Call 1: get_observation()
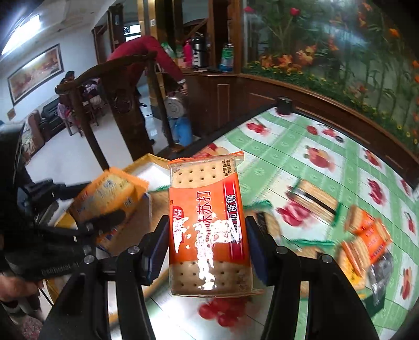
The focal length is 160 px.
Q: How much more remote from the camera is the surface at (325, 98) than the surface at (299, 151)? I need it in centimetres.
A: 45.2 cm
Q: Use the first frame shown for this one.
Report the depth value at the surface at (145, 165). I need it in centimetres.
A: 30.0 cm
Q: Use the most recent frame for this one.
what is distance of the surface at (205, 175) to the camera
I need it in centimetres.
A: 12.5 cm
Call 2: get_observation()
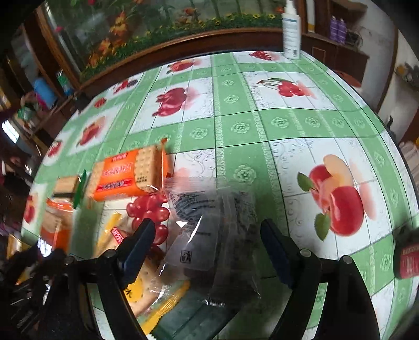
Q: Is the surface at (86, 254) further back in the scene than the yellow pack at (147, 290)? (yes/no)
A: yes
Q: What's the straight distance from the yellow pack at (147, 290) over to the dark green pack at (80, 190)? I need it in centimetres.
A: 17.8 cm
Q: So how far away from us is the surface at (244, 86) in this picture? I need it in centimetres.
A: 23.4 cm
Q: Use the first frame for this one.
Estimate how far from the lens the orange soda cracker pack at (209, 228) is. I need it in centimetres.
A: 10.3 cm
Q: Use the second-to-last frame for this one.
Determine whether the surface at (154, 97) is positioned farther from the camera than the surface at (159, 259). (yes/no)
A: yes
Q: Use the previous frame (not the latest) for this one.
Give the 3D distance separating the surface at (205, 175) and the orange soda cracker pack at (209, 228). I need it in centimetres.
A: 4.1 cm
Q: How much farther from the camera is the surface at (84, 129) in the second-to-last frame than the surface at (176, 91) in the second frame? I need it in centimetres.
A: 14.1 cm
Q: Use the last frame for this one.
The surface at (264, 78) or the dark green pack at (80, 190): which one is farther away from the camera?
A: the surface at (264, 78)
